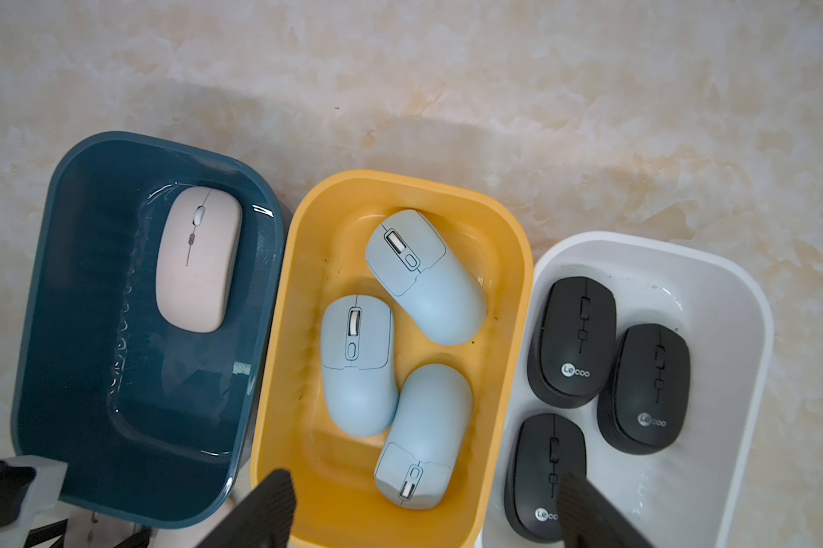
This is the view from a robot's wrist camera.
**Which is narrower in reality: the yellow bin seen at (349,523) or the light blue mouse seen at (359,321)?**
The light blue mouse.

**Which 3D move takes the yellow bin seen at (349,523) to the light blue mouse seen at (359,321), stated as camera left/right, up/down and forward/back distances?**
Right by 6 millimetres, up by 141 millimetres, forward by 7 millimetres.

